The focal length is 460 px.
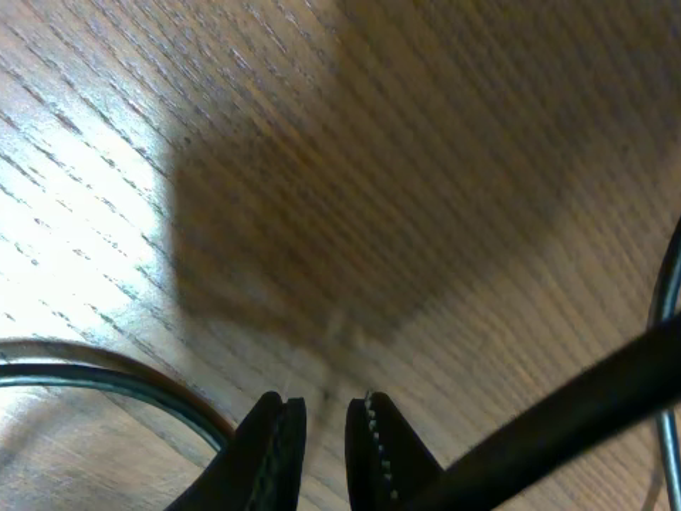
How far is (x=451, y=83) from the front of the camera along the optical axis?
0.095m

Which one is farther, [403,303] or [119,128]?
[403,303]

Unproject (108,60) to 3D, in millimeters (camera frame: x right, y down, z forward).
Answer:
(-42, -35, 81)

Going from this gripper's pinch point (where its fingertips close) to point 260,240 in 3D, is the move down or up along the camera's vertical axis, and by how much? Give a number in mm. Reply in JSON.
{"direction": "up", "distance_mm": 37}

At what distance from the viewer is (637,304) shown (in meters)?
0.127

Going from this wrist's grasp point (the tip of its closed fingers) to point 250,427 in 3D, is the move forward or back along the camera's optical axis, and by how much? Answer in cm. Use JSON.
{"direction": "back", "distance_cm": 2.0}

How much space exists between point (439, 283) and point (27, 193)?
0.090m

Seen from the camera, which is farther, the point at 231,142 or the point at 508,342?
the point at 508,342

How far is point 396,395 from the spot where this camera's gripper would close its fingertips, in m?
0.033

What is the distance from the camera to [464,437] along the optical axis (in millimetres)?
133

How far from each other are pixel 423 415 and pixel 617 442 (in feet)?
0.228

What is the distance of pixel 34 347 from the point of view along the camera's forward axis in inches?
3.86

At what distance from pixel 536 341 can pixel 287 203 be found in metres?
0.077

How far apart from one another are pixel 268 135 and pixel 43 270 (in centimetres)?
5.4

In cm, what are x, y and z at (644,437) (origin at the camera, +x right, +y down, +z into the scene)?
(9.7, 5.8, 14.9)

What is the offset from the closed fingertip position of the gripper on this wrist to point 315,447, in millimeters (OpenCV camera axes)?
(-3, 18, 29)

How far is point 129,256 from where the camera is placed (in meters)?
0.095

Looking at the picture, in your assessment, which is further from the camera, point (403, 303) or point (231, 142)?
point (403, 303)

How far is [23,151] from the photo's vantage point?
8.3 centimetres

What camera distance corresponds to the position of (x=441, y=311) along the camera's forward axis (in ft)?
0.378

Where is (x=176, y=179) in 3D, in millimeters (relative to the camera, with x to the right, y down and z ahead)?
(-33, -15, 91)

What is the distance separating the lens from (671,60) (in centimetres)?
10.2

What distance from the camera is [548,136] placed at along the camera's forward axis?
0.339ft

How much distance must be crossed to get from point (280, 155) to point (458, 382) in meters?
0.077

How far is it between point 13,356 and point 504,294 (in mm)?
115
